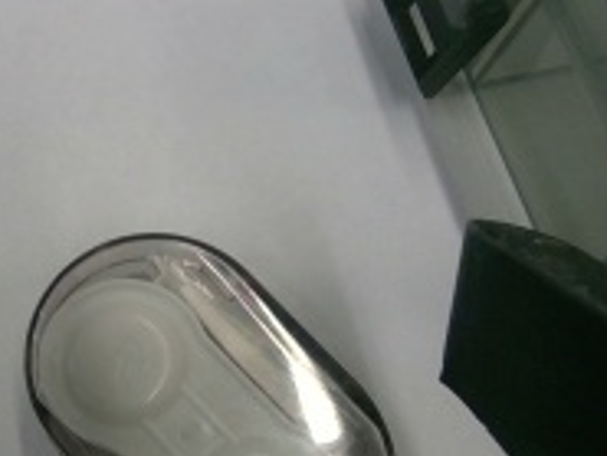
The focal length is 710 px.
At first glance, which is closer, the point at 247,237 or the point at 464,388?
the point at 464,388

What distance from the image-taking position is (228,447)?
107mm

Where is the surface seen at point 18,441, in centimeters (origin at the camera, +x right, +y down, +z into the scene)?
(-4.9, 3.7, 11.4)

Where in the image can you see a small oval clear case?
(211,421)

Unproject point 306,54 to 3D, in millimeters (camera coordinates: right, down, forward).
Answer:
(0, -37, 158)

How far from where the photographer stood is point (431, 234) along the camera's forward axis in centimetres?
14.7

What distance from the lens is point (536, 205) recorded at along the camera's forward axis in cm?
14.9

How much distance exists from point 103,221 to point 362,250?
5.0cm

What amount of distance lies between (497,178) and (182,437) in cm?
8.5

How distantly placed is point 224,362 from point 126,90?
6.5cm

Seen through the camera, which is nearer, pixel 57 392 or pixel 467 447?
pixel 57 392

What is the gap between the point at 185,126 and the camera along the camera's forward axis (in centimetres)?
14.5

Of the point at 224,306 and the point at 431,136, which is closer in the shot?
the point at 224,306

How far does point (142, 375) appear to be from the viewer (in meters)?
0.108

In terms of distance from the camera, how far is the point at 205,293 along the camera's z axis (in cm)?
11.6

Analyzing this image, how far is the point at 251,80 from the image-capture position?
0.501 ft

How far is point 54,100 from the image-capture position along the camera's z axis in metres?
0.141

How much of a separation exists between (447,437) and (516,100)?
0.209ft
